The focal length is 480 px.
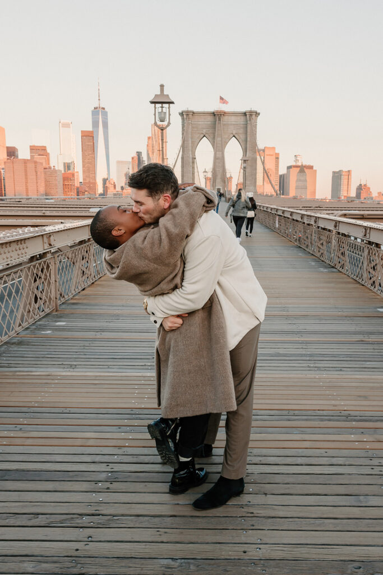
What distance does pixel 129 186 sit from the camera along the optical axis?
5.67 feet

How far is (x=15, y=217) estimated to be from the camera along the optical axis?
1888 cm

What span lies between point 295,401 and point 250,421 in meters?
1.12

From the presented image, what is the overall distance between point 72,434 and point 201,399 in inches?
42.4

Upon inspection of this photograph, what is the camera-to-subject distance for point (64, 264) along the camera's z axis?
645cm

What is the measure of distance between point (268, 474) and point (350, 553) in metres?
0.56

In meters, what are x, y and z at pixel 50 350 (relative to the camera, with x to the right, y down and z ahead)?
(-1.21, 0.54, 4.12)

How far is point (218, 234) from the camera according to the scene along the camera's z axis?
5.73 ft

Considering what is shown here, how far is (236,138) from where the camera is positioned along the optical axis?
190 feet

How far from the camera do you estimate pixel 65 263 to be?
6727mm

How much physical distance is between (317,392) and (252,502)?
132 centimetres

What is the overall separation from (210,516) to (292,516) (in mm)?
337

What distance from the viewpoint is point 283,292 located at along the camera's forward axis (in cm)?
662

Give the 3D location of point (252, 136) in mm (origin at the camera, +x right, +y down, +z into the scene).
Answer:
(7228, -17871, 56812)

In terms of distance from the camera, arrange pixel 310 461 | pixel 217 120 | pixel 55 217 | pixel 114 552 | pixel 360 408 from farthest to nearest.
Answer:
1. pixel 217 120
2. pixel 55 217
3. pixel 360 408
4. pixel 310 461
5. pixel 114 552

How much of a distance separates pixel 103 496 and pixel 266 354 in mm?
2207

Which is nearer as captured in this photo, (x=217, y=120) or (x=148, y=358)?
(x=148, y=358)

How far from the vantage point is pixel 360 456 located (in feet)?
7.93

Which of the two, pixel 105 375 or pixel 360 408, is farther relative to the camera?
pixel 105 375

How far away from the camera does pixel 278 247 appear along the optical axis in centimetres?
1176

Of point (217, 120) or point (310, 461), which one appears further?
point (217, 120)

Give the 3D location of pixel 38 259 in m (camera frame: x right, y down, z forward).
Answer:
(-1.73, -0.32, 5.42)

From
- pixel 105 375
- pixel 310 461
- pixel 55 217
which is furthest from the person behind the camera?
pixel 55 217
